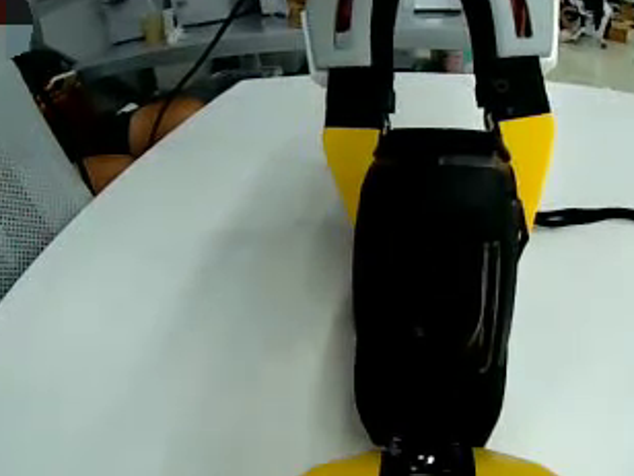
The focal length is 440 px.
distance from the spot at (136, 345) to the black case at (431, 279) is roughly 0.153 metres
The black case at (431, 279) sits 0.094 metres from the camera.
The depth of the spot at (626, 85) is 2.385 metres.
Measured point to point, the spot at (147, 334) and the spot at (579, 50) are 4.199 metres apart.
